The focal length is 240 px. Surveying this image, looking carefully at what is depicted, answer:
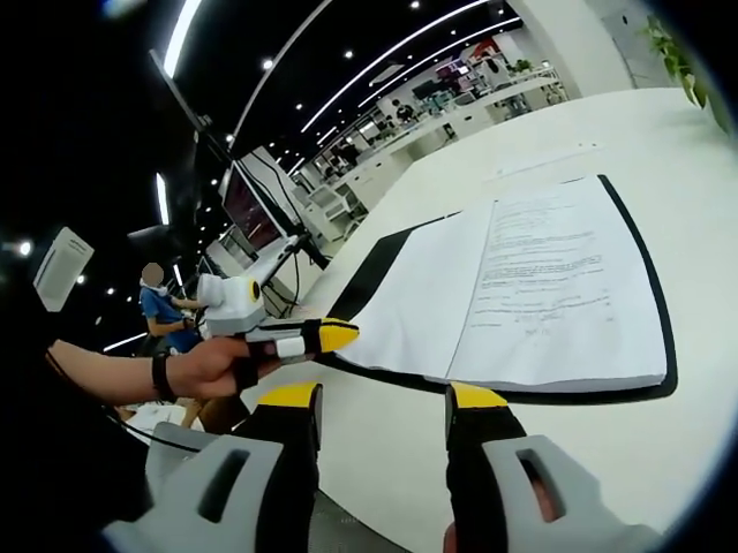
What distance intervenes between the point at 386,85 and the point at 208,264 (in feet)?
18.667

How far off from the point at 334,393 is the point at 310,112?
5.784m

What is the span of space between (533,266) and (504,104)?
4684 mm

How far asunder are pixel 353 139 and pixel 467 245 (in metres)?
5.656

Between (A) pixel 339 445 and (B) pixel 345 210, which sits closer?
(A) pixel 339 445

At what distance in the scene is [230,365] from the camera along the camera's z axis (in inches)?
9.41

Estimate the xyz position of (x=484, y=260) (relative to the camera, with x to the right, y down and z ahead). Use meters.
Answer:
(0.127, -0.026, 0.270)

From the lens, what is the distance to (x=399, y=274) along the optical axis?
0.388 m

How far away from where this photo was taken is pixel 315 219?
357.3 centimetres

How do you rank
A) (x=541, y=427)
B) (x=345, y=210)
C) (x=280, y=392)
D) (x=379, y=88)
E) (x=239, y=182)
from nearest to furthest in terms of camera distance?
(x=280, y=392), (x=541, y=427), (x=239, y=182), (x=345, y=210), (x=379, y=88)

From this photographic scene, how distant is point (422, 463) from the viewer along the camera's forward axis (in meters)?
0.152

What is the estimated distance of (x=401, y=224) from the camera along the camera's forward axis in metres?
0.556

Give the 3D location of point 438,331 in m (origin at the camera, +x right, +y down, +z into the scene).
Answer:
(0.062, 0.050, 0.241)

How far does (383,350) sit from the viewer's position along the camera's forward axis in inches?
10.80

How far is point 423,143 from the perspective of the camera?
9.989 feet

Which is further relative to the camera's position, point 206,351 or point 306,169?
point 306,169

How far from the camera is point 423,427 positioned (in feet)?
0.585

